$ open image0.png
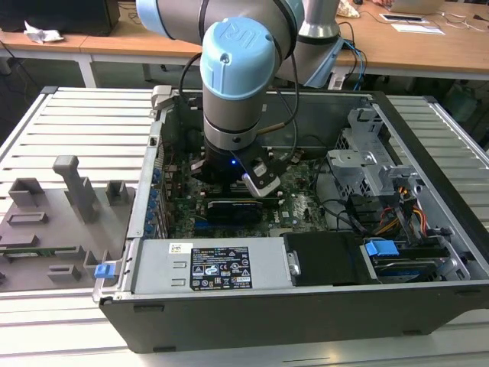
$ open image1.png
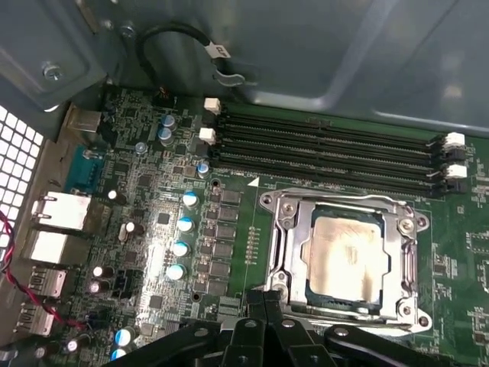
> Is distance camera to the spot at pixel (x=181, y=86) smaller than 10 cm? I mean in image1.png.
nope
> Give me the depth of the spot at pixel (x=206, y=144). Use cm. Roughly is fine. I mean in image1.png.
roughly 18 cm
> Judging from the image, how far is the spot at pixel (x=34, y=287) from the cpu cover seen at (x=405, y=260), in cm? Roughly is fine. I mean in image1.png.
roughly 20 cm
